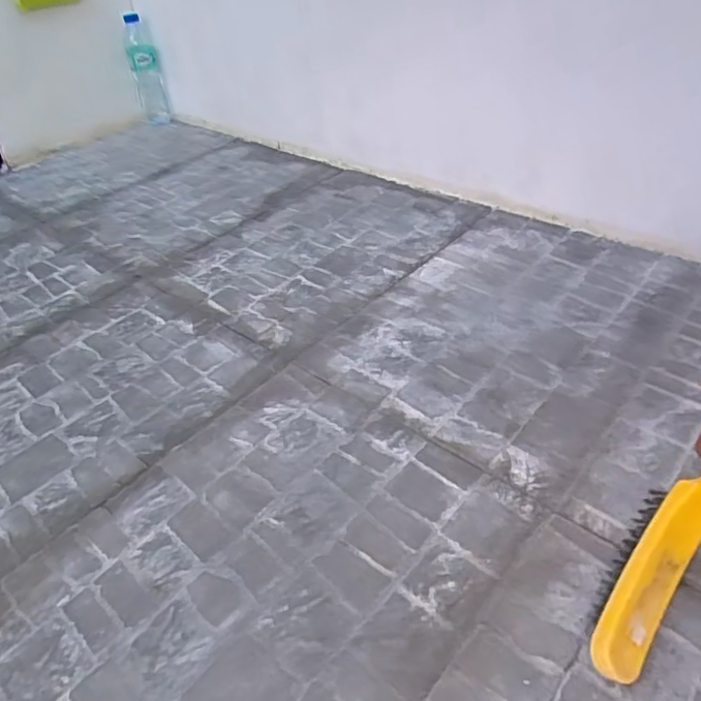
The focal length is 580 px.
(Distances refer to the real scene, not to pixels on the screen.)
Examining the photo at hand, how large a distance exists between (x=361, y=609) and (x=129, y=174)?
0.962 meters

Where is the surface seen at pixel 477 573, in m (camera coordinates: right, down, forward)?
(0.093, 0.165, 0.441)

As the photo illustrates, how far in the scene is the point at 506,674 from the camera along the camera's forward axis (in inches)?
15.35

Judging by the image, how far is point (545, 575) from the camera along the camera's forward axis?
44.0 cm

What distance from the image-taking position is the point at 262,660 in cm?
40.1

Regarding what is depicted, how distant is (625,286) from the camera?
707 mm

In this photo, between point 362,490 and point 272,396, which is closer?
point 362,490

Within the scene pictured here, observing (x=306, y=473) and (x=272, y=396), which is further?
(x=272, y=396)

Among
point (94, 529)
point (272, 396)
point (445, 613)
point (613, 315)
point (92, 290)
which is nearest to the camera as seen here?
point (445, 613)

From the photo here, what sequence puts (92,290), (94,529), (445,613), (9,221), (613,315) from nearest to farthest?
(445,613) < (94,529) < (613,315) < (92,290) < (9,221)

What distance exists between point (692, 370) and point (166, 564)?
0.523m

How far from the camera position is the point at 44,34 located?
1090 millimetres

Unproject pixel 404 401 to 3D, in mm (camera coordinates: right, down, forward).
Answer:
(53, 50, 577)

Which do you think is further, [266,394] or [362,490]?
[266,394]

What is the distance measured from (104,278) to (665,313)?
718 mm

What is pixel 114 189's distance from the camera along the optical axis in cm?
103.5

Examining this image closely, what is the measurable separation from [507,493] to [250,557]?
0.216 metres

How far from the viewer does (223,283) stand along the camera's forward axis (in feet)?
2.522

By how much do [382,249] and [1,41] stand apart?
882 mm

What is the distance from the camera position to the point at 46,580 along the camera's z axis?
45.1 centimetres

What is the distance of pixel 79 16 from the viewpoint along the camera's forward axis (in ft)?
3.663

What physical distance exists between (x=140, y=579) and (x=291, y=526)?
123mm

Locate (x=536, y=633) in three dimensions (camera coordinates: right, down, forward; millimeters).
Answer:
(125, 192, 409)
